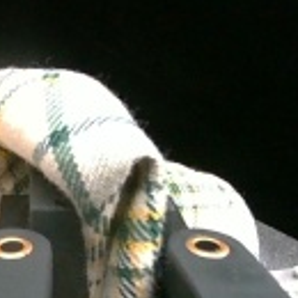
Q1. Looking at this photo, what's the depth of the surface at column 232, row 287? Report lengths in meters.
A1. 0.071 m

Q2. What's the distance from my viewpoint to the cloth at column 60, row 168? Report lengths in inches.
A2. 3.4 in

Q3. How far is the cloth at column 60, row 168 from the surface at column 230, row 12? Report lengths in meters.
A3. 1.071 m

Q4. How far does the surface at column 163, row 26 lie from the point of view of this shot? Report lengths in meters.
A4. 1.165 m

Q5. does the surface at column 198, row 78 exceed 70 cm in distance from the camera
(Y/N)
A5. Y

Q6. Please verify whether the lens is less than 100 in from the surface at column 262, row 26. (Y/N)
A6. Y

